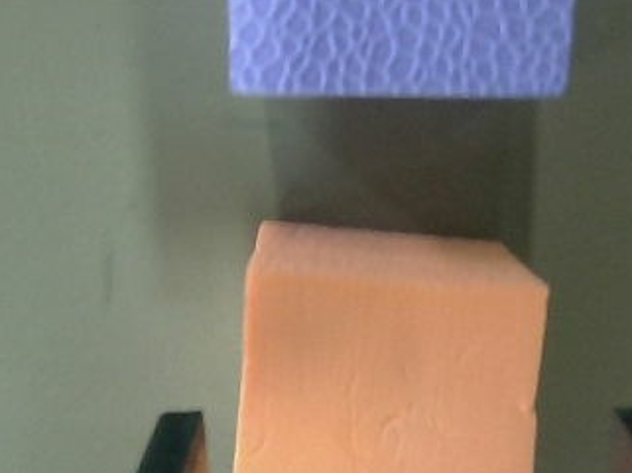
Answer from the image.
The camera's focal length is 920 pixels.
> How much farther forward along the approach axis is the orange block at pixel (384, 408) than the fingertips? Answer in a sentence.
In the pointing direction, the distance still to close between the jaws and the orange block at pixel (384, 408) is 0.024 metres.
